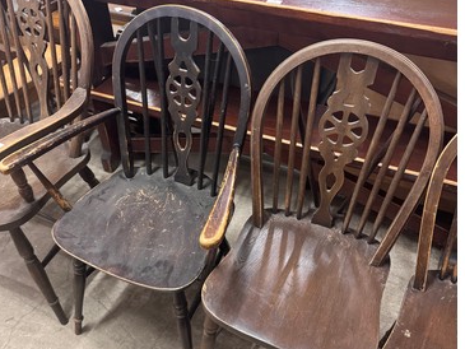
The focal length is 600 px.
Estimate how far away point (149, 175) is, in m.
1.694
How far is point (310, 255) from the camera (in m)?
1.459
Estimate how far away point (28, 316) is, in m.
1.821
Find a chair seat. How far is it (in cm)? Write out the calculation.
Position in the image: (301, 292)
Endpoints: (221, 263), (379, 321)
Apparent size = sqrt((379 - 221)^2 + (321 - 263)^2) = 168 px
Physical size: about 38.7 cm
Depth = focal length * physical size / apparent size = 600 * 38.7 / 168 = 138.2 cm
